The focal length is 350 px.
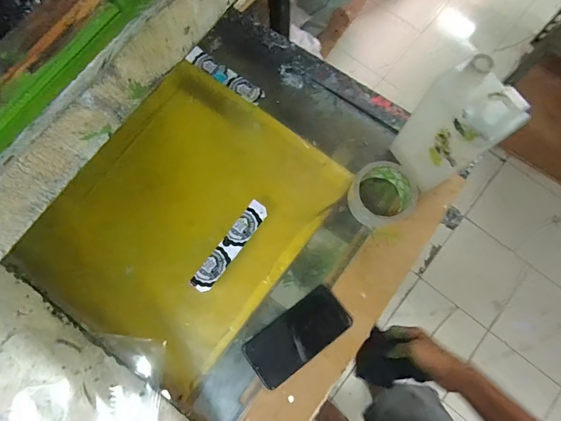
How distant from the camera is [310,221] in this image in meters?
0.58

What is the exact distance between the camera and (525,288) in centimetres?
123.4

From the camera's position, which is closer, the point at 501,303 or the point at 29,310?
the point at 29,310

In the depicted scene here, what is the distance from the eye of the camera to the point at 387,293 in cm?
51.8

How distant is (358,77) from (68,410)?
4.595 ft

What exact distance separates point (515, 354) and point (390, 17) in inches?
57.78

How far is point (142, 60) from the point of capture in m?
0.25

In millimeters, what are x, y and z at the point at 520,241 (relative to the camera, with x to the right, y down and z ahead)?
(949, 122, 1376)

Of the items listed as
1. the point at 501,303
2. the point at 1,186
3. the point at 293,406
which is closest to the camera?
the point at 1,186

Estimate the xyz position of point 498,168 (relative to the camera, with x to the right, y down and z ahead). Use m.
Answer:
(0.810, -0.157, 1.290)

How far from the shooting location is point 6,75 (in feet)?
1.66

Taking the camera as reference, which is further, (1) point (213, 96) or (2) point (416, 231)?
(1) point (213, 96)

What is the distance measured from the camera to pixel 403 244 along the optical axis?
21.15 inches

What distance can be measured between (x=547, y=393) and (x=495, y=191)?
718 mm

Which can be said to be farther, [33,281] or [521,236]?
[521,236]

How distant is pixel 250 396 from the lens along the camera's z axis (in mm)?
487

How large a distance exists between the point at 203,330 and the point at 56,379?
0.693 ft

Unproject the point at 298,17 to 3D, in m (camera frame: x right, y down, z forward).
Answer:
(0.067, -0.733, 1.319)

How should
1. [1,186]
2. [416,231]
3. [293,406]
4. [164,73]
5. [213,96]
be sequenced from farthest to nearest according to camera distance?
[213,96] → [416,231] → [293,406] → [164,73] → [1,186]

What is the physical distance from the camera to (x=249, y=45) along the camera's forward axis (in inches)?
23.95

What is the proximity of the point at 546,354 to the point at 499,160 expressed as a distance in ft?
2.31

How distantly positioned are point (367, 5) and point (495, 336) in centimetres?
147.9

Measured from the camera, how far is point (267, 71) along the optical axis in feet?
1.97
